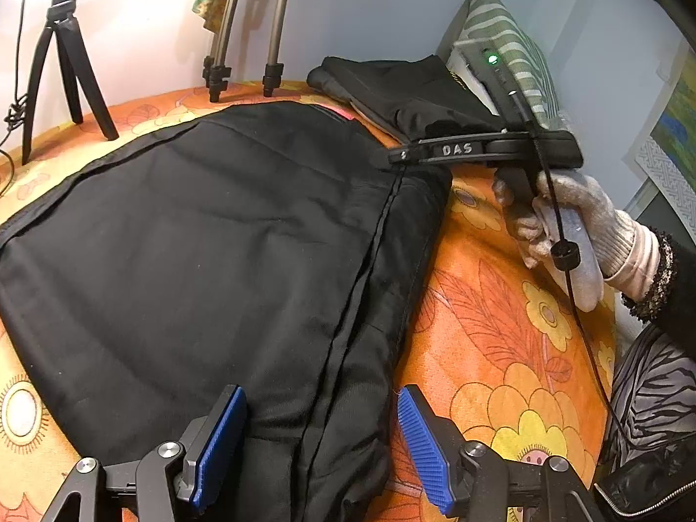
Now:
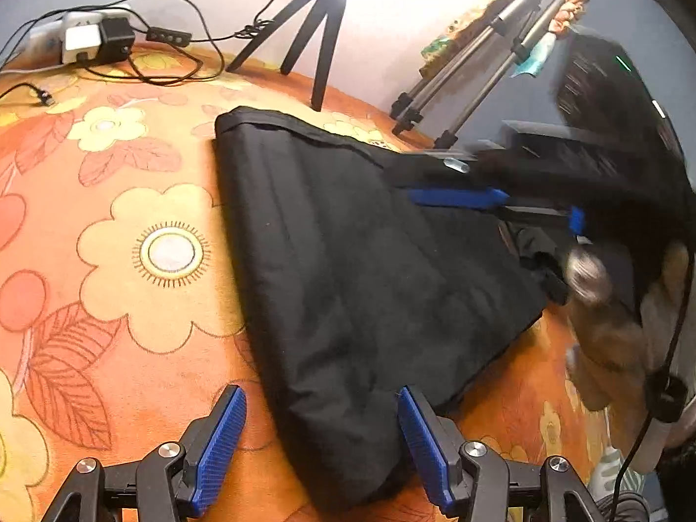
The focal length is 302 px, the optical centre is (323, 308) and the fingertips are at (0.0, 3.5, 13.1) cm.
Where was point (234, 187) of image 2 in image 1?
[10, 326]
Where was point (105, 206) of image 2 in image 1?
out of view
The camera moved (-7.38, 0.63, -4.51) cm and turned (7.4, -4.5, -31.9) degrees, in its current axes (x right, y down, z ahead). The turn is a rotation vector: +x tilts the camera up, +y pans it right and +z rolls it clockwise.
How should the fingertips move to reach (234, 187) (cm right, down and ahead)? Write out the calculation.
In image 1: (10, 326)
Lens distortion: too large to triangulate
Estimated depth: about 15.5 cm
Right of the camera: about -5.0 cm
Down from the camera: about -6.8 cm
Offset = (right, down, depth) - fingertips = (-5.0, -6.8, 15.5) - (0.0, 3.5, 13.1) = (-5.0, -10.3, 2.4) cm
Between the fingers? no
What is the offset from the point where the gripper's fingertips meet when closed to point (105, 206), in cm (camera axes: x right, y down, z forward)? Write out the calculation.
In image 1: out of view, so can't triangulate
Estimated depth: about 12.9 cm
Right of the camera: about -12.2 cm
Down from the camera: about -5.7 cm
Offset = (right, down, depth) - fingertips = (-12.2, -5.7, 12.9) - (0.0, 3.5, 13.1) = (-12.2, -9.2, -0.2) cm
Between the fingers? no
